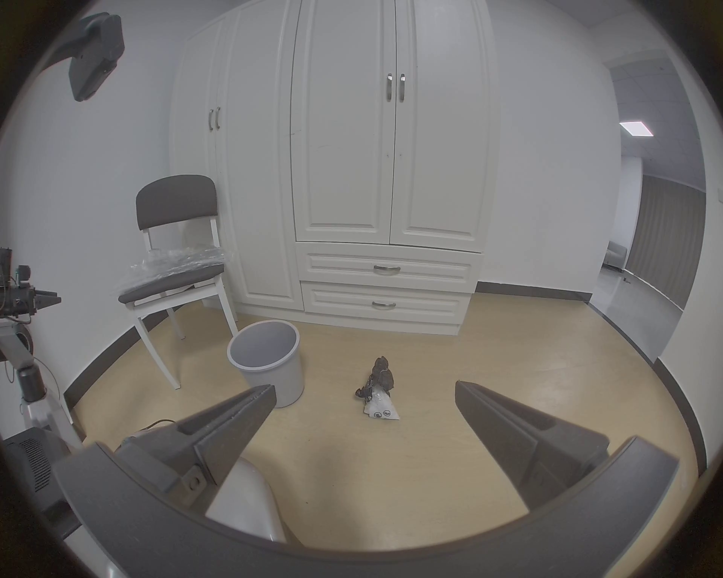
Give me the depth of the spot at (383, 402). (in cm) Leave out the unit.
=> 56.0
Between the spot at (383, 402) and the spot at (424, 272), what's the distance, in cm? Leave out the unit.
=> 51.8
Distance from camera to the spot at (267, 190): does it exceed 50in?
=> No
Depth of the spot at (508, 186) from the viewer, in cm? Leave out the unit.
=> 103.3
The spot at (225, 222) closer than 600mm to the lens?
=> No
